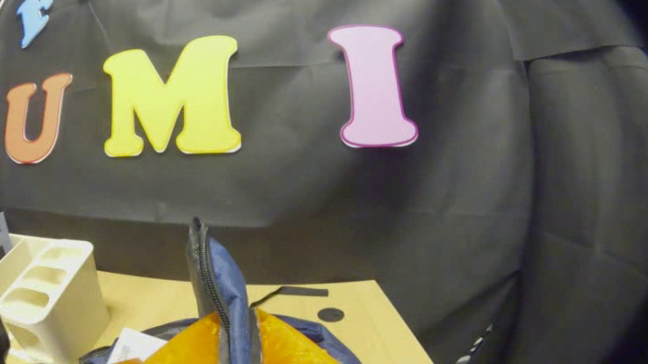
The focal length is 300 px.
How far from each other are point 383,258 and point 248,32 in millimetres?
664

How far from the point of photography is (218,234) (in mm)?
608

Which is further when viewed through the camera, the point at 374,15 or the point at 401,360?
the point at 374,15

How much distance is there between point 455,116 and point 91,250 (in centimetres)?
79.0

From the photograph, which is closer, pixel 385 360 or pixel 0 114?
pixel 385 360

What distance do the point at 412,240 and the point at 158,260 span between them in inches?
23.88

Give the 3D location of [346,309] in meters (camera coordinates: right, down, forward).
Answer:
(0.065, 0.302, 0.585)

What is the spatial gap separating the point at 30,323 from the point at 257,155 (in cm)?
53.6

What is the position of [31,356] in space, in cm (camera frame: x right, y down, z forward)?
(-41.1, 30.4, 19.4)

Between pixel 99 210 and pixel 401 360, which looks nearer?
pixel 401 360

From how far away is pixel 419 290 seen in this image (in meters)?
0.671

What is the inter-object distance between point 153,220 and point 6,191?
59.0 cm

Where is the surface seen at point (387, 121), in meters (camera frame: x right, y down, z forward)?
(0.135, -0.139, 0.590)

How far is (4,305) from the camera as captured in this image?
0.186 m

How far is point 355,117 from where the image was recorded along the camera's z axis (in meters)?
0.590

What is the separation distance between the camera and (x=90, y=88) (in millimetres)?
557

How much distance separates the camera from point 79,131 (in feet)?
1.834

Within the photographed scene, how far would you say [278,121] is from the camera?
1.962 feet

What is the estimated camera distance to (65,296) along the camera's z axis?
0.265 meters

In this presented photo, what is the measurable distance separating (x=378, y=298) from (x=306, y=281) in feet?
0.589

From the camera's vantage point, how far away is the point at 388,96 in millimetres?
586
